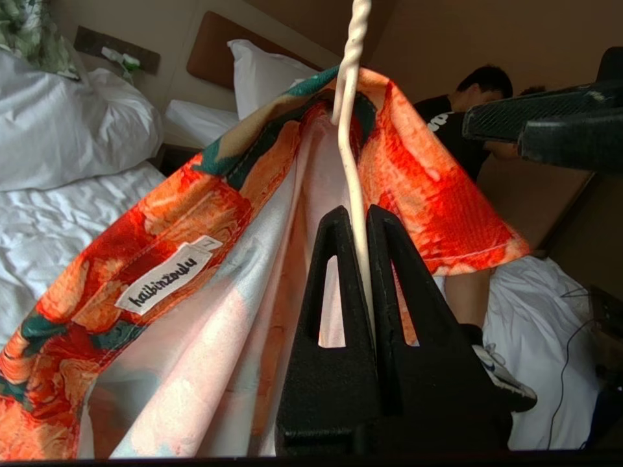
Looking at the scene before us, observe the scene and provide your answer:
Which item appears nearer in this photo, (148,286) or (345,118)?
(345,118)

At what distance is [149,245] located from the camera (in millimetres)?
158

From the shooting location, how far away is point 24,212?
72.2cm

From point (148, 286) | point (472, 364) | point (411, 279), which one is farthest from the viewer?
point (148, 286)

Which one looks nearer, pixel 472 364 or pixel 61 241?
pixel 472 364

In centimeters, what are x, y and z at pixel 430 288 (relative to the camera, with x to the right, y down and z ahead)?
(2.7, 1.2, 9.3)

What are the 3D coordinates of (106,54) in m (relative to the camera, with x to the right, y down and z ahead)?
(-0.926, -0.812, 1.927)

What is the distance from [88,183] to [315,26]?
2059mm

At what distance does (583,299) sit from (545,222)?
1465 mm

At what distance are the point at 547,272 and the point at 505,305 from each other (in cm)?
46.3

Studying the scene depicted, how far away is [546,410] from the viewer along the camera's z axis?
108.6cm

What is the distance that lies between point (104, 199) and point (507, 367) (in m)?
1.08

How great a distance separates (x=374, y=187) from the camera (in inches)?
5.85

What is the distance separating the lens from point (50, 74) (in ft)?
2.72

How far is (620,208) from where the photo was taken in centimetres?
349.0

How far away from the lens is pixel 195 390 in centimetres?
17.0

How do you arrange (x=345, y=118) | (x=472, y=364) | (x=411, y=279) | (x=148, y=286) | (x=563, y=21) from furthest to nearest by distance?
(x=563, y=21) → (x=148, y=286) → (x=345, y=118) → (x=411, y=279) → (x=472, y=364)

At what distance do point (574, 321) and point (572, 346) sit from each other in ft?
0.55

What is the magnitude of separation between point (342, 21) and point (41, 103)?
2.24m

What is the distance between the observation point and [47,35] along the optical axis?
871 mm

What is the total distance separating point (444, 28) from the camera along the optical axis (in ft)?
9.21

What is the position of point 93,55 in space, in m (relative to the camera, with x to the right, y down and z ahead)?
(-0.987, -0.805, 1.926)

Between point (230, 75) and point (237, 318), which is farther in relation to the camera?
point (230, 75)
